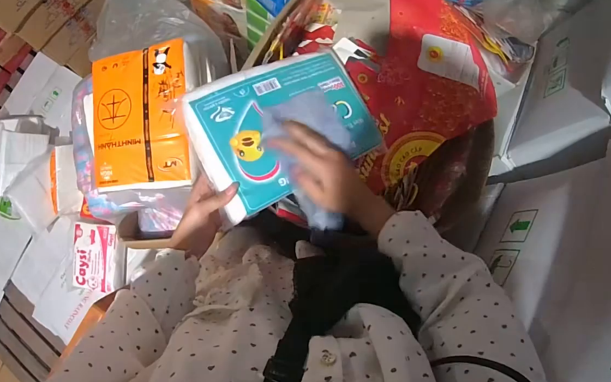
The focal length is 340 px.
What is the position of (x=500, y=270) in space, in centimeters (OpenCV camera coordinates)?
(28.9, 10.4, 41.6)

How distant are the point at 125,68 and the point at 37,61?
1.394 metres

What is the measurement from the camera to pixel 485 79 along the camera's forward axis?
1.830 feet

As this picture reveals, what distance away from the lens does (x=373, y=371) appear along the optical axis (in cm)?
22.9

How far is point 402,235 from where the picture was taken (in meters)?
0.407

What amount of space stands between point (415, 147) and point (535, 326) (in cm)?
36.5

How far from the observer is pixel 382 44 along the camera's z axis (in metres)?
0.621

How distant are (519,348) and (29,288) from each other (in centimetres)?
181.4

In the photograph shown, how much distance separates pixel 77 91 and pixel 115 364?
0.828m

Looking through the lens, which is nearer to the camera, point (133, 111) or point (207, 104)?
point (207, 104)

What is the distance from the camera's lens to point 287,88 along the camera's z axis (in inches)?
19.79

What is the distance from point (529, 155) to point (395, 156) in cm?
29.3

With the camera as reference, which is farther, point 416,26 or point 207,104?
point 416,26

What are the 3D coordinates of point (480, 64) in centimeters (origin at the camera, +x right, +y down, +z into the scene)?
(34.9, -24.8, 55.6)

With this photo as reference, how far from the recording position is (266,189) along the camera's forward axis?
461 millimetres

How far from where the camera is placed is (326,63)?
0.547 meters

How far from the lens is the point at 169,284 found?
39.1 cm

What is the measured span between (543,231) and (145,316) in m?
0.532

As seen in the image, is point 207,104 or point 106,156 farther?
point 106,156

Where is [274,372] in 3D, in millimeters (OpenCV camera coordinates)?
(-19, 136, 225)

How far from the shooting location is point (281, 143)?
0.460 m
